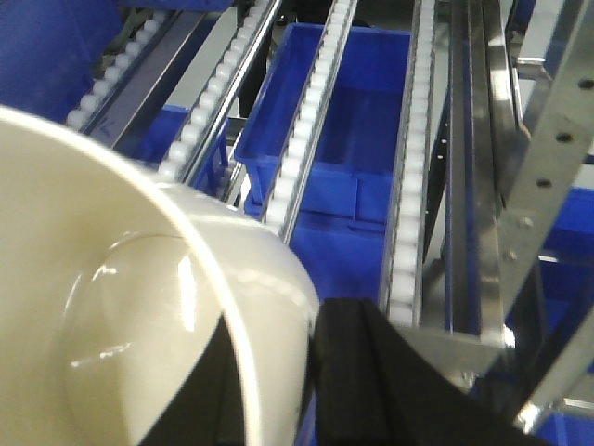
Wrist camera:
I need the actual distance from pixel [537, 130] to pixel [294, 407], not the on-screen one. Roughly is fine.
Just about 39 cm.

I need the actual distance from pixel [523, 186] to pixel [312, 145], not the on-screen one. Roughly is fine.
Just about 26 cm.

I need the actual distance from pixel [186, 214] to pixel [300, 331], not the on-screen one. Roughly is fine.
Just about 4 cm.

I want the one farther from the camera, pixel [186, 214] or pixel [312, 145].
Pixel [312, 145] is the more distant one.

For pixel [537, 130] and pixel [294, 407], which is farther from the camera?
Pixel [537, 130] is further.

